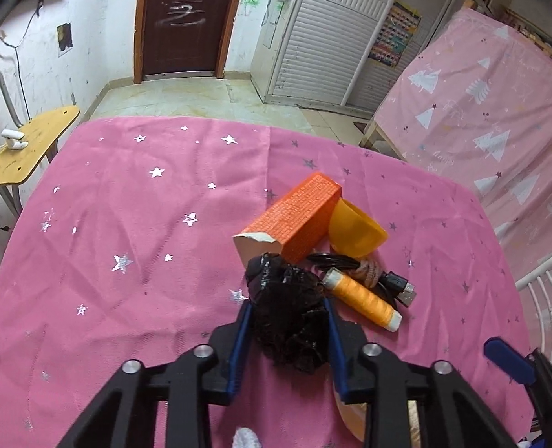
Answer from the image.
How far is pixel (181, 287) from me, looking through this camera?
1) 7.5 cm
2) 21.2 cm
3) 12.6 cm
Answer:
3) 12.6 cm
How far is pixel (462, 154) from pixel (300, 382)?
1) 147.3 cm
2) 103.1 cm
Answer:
1) 147.3 cm
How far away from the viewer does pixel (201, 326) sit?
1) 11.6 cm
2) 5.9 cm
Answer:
1) 11.6 cm
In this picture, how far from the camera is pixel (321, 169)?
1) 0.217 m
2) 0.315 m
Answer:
1) 0.217 m
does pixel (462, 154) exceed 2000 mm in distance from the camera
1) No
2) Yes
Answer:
1) No
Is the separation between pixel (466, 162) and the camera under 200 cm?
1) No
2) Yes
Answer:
2) Yes
